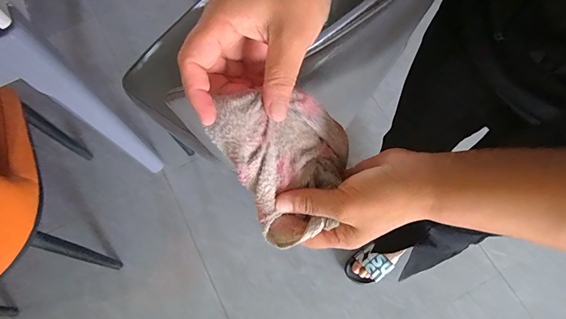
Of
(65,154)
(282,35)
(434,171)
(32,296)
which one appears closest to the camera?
(282,35)

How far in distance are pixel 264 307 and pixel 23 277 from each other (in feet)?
2.572

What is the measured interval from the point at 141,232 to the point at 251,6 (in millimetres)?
1076

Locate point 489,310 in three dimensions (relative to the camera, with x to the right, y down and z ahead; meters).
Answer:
(0.630, 0.461, 1.025)

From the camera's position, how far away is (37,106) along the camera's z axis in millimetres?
1099

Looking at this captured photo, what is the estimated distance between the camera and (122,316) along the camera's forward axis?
40.73 inches

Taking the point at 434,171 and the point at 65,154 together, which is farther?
the point at 65,154

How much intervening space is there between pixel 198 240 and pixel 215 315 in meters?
0.237

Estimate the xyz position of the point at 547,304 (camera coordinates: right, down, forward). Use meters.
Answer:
(0.833, 0.455, 1.062)

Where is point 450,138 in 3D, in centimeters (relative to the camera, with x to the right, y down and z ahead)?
(37.2, -4.6, 75.0)

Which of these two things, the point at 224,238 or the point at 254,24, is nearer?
the point at 254,24

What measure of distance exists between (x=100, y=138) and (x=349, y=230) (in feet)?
4.128

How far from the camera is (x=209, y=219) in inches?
42.45

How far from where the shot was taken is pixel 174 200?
1.161m

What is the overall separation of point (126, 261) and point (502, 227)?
1119mm

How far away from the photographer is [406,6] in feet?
1.022

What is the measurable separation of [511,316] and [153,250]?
44.97 inches

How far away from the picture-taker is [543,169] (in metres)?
0.240

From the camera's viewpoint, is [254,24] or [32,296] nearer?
[254,24]

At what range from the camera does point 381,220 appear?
0.827 ft

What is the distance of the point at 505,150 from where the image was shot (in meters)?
0.268

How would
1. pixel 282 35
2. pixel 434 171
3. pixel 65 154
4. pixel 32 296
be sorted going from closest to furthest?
pixel 282 35 < pixel 434 171 < pixel 32 296 < pixel 65 154

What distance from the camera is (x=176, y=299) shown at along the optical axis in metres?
1.052
